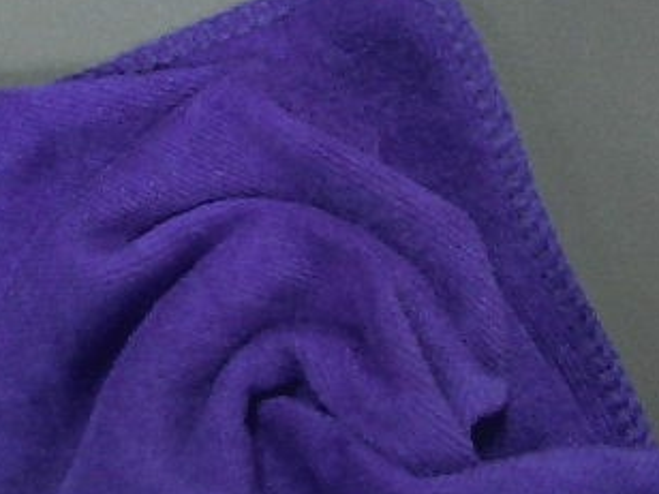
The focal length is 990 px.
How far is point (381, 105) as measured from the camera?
19.0cm

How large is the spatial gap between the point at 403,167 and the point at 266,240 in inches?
1.28

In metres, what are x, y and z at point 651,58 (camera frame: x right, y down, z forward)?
(0.061, -0.036, 0.191)

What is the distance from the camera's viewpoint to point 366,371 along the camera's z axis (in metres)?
0.165

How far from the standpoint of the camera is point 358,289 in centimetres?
16.8

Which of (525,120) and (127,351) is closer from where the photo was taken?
(127,351)

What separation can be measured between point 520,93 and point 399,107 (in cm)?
2.4

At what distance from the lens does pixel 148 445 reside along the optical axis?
6.34 inches

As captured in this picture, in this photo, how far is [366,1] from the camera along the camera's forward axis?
0.186 metres

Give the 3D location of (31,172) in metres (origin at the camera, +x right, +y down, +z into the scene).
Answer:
(-0.056, -0.014, 0.186)

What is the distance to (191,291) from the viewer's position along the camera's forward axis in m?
0.172

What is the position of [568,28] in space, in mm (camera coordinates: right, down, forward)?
(45, -42, 191)

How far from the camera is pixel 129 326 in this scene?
177 mm

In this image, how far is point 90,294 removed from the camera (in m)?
0.174

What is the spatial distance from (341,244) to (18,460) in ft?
0.238

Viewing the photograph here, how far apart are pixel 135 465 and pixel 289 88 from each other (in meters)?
0.074

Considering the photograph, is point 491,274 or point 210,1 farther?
point 210,1

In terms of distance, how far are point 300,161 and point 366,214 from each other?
15 mm

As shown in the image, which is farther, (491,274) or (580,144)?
(580,144)

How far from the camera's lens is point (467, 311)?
0.170 metres
